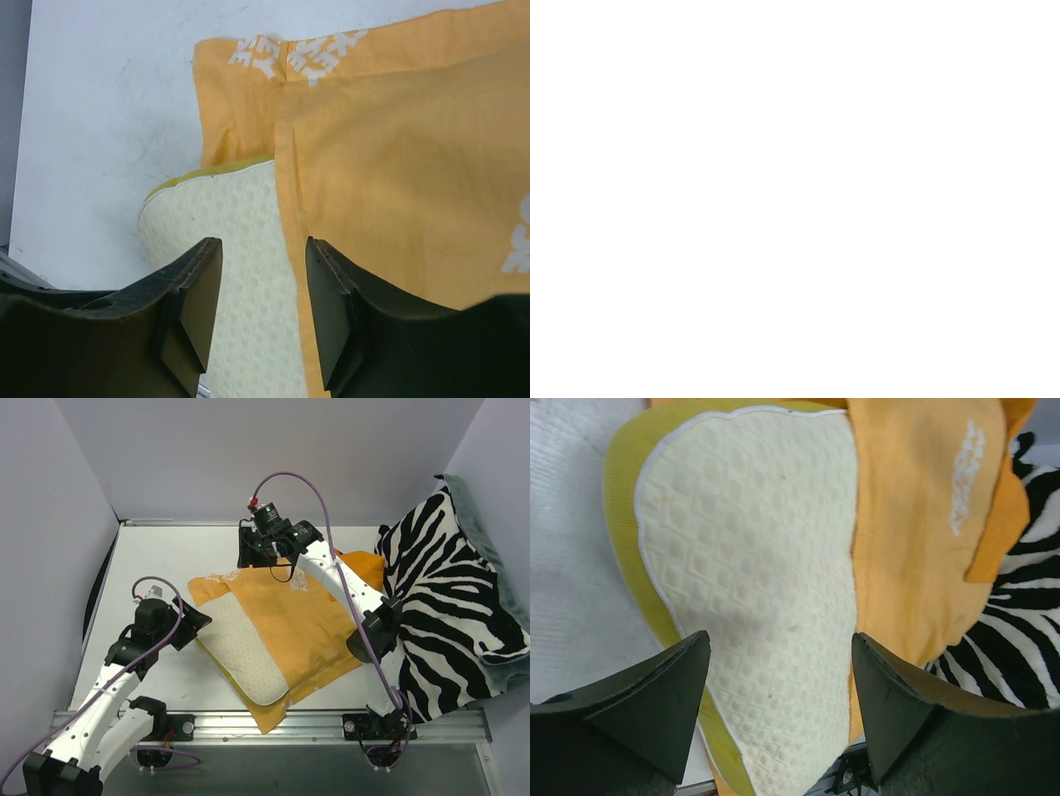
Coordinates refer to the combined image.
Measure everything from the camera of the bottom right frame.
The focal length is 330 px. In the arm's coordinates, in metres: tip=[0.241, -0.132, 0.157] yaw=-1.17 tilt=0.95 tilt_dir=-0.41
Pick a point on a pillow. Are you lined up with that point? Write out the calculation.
Pillow: at (753, 555)
Where the gripper would land, going straight down: (716, 610)
Error right in the picture ≈ 0.024 m
Error up in the picture ≈ 0.029 m
Picture right, in the arm's axes = (cos(yaw), sin(yaw)) = (cos(-1.17), sin(-1.17)) = (0.390, -0.921)
Picture up, in the arm's axes = (-sin(yaw), cos(yaw)) = (0.921, 0.390)
Move = error right × picture right + error up × picture up = 0.024 × (0.390, -0.921) + 0.029 × (0.921, 0.390) = (0.036, -0.011) m
New position = tip + move = (0.241, -0.132) + (0.036, -0.011) = (0.277, -0.143) m
Distance to move = √(0.036² + (-0.011)²) = 0.038 m
Lined up (within 0.02 m)? 0.038 ≥ 0.02, so no
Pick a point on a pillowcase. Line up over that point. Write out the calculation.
Pillowcase: at (919, 522)
Where the gripper would land, going straight down: (716, 610)
Error right in the picture ≈ 0.243 m
Error up in the picture ≈ 0.041 m
Picture right, in the arm's axes = (cos(yaw), sin(yaw)) = (cos(-1.17), sin(-1.17)) = (0.390, -0.921)
Picture up, in the arm's axes = (-sin(yaw), cos(yaw)) = (0.921, 0.390)
Move = error right × picture right + error up × picture up = 0.243 × (0.390, -0.921) + 0.041 × (0.921, 0.390) = (0.133, -0.208) m
New position = tip + move = (0.241, -0.132) + (0.133, -0.208) = (0.374, -0.340) m
Distance to move = √(0.133² + (-0.208)²) = 0.247 m
Already lined up (within 0.02 m)? 0.247 ≥ 0.02, so no
